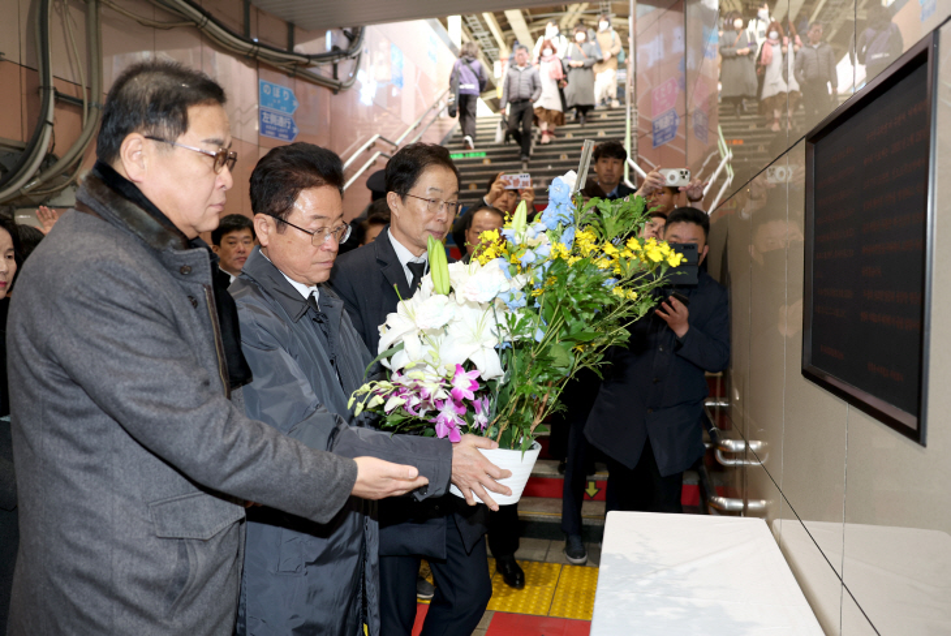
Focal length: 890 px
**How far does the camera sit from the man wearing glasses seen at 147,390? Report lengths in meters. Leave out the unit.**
1.42

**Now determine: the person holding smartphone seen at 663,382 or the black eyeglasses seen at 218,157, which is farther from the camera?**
person holding smartphone

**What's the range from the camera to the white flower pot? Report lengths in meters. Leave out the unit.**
1.76

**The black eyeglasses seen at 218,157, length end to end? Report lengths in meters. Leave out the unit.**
0.17

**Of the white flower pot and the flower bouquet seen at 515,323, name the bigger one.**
flower bouquet

